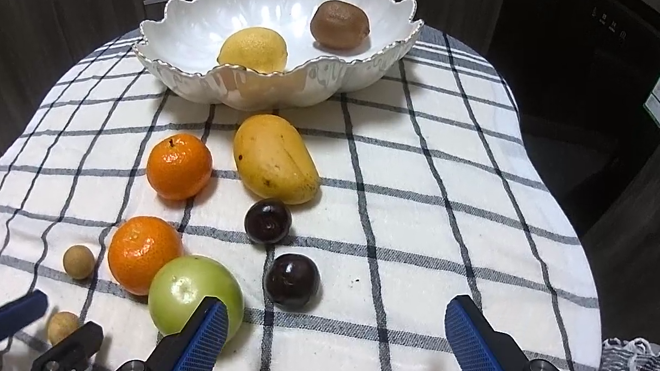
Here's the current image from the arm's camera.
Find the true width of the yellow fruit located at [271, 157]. 46 millimeters.
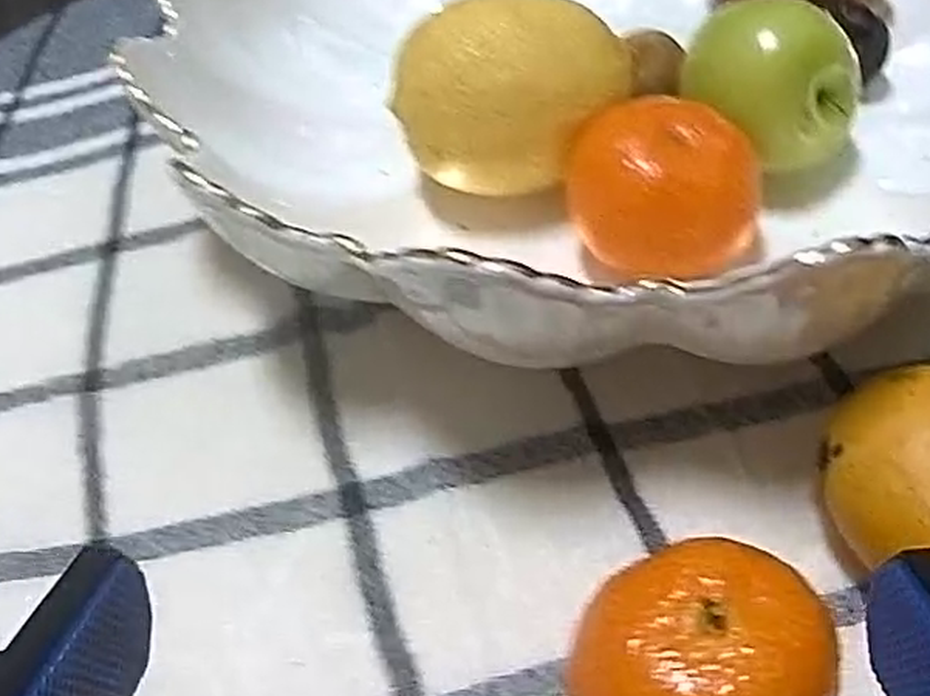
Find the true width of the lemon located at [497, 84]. 47 millimeters.
